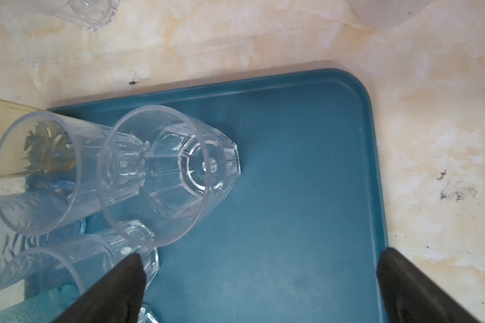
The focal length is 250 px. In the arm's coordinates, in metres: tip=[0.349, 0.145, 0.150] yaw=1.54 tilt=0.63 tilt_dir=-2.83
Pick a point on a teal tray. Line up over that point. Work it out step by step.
Teal tray: pixel (281, 180)
Spot straight below the gripper: (299, 205)
Error right in the picture ≈ -0.017 m
Error up in the picture ≈ 0.020 m
Picture right, in the arm's axes = (cos(yaw), sin(yaw)) = (cos(1.54), sin(1.54)) = (0.031, 1.000)
Picture up, in the arm's axes = (-sin(yaw), cos(yaw)) = (-1.000, 0.031)
Move = error right × picture right + error up × picture up = -0.017 × (0.031, 1.000) + 0.020 × (-1.000, 0.031) = (-0.021, -0.016) m
Target = tip + move = (0.349, 0.145) + (-0.021, -0.016) = (0.328, 0.129) m
Length of the move = √((-0.021)² + (-0.016)²) = 0.026 m
Already lined up (within 0.02 m)? 0.026 ≥ 0.02, so no
